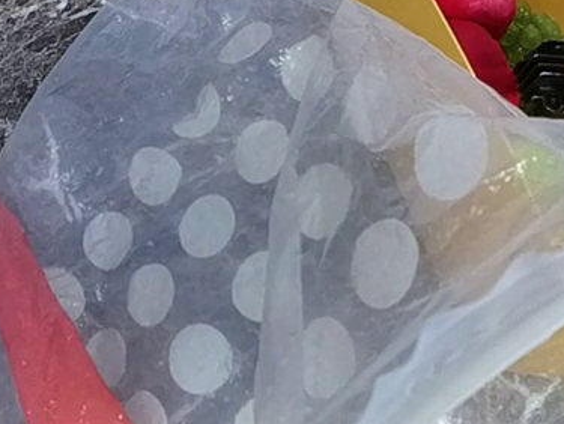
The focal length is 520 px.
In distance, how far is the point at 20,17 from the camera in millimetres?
279

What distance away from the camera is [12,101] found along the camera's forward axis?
26.5 cm

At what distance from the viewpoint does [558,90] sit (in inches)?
8.28

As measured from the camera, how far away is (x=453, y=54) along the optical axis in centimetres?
21.2

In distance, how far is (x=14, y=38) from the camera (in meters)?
0.275

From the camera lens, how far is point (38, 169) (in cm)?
24.4

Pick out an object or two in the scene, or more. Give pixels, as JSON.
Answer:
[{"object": "bag", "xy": [259, 208]}, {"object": "red pepper", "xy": [56, 373]}]

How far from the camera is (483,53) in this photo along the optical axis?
0.275m
